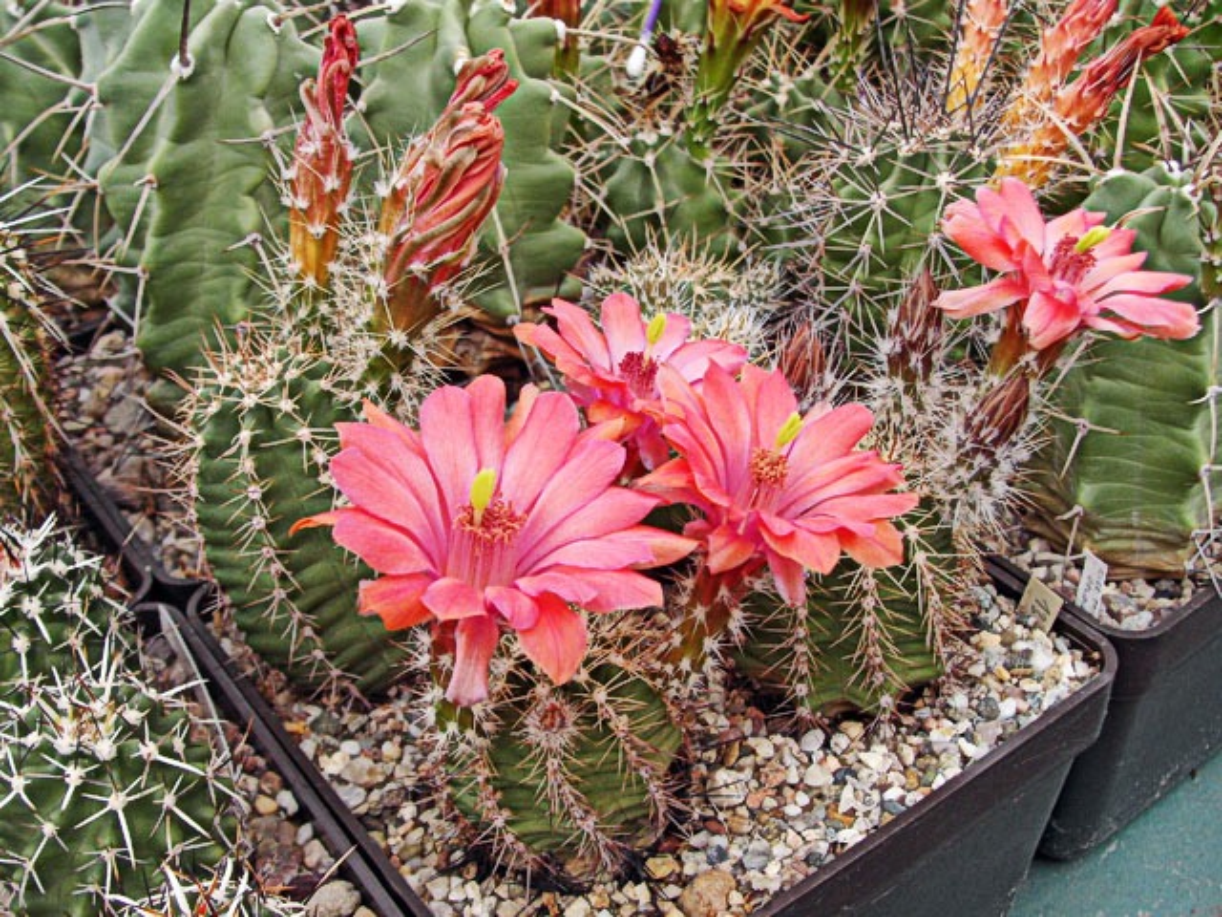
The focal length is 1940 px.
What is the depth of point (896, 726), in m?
0.429
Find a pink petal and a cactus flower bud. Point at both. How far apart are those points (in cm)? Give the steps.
Pink petal: at (539, 447), depth ≈ 32.6 cm
Cactus flower bud: at (321, 157), depth ≈ 39.4 cm
Difference across the image ≈ 7.5 cm
Depth difference = 39.4 - 32.6 = 6.8 cm
Distance = √(difference across the image² + depth difference²) = √(7.5² + 6.8²) = 10.1 cm
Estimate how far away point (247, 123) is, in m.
0.450
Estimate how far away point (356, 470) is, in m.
0.305
